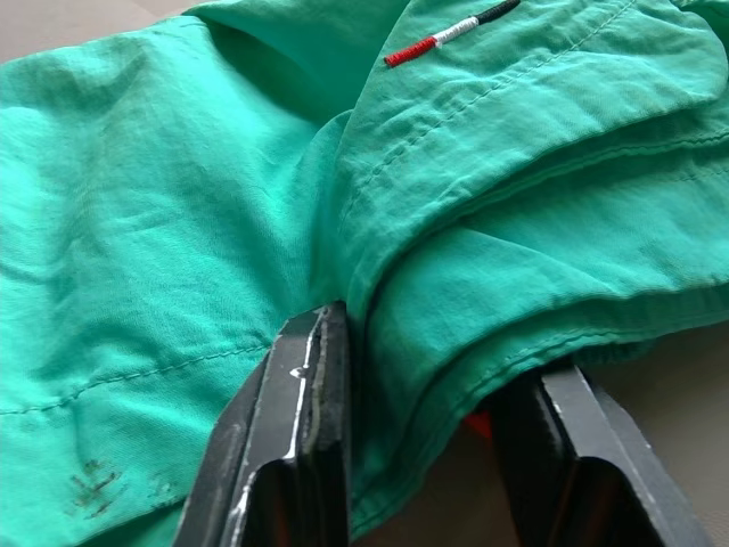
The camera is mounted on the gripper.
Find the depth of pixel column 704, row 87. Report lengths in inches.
3.3 inches.
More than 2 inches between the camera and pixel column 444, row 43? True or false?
True.
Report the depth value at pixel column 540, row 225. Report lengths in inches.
3.1 inches.
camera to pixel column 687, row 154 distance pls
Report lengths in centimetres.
8.5 centimetres.
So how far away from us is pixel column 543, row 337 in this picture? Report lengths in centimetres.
6.7 centimetres.
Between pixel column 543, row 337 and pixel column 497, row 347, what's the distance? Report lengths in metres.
0.007 metres.
